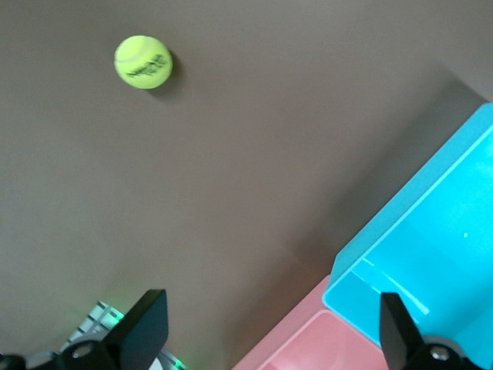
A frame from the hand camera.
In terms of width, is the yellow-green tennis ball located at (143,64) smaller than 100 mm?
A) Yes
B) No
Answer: A) Yes
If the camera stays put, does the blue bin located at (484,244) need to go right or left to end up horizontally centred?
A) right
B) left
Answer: B) left
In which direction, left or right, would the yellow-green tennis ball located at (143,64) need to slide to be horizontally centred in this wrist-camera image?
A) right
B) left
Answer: A) right
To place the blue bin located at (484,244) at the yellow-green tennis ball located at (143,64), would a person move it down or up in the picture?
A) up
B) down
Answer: A) up
